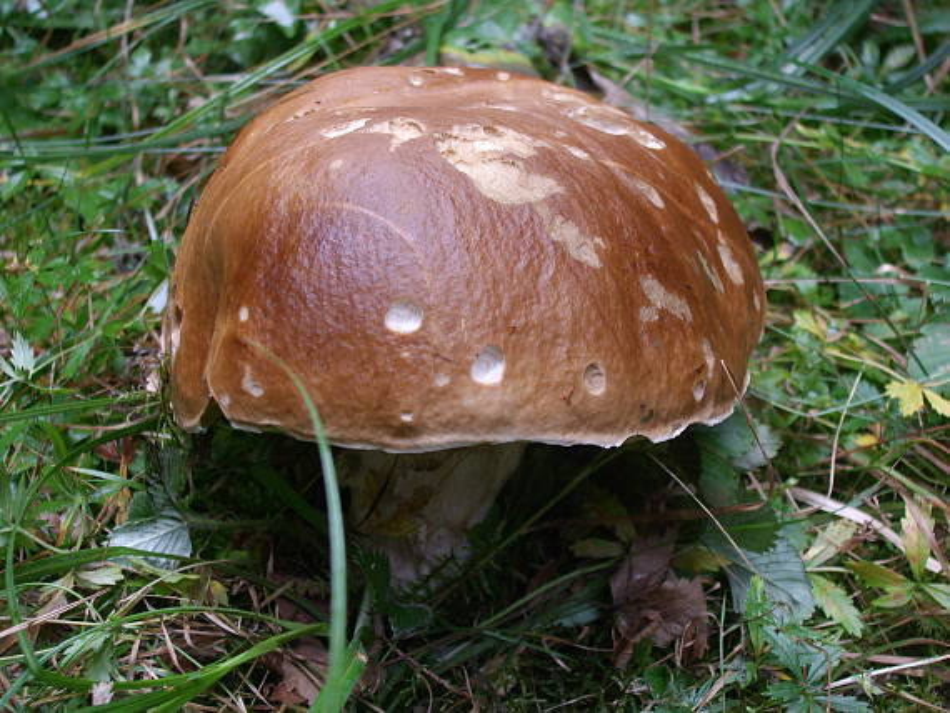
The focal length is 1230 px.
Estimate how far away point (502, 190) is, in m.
0.293
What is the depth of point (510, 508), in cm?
37.4
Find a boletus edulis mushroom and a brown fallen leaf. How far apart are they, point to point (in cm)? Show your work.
Boletus edulis mushroom: at (459, 287), depth ≈ 28.1 cm
Brown fallen leaf: at (657, 603), depth ≈ 34.7 cm
Offset in the image plane ≈ 10.2 cm
Depth offset = 34.7 - 28.1 = 6.6 cm
Distance = √(offset in the image plane² + depth offset²) = √(10.2² + 6.6²) = 12.1 cm
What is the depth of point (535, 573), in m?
0.367
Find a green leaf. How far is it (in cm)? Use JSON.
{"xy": [774, 580], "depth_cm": 35.3}
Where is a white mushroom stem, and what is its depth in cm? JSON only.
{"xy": [424, 500], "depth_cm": 34.6}
